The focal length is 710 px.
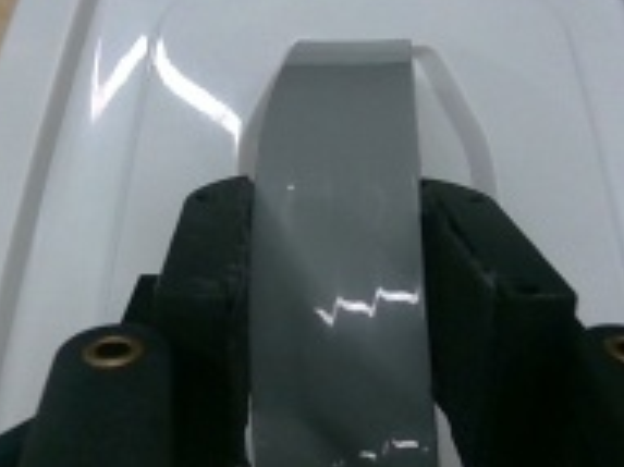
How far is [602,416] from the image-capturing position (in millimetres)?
67

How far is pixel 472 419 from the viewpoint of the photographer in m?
0.09

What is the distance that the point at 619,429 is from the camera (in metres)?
0.06

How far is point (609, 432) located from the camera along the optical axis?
2.57 inches
